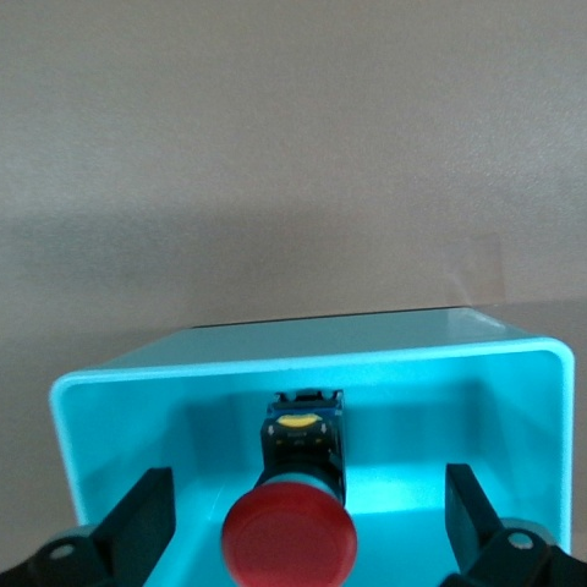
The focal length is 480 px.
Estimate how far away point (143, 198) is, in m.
0.19
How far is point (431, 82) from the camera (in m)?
0.18
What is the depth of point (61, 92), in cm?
18.0
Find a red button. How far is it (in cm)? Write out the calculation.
Location: (290, 537)
Opposite edges: (223, 534), (355, 534)
Size in the image = 355 - 223 = 132 px
Real size ≈ 3.6 cm
Depth = focal length × real size / size in the image = 480 × 3.6 / 132 = 13.1 cm
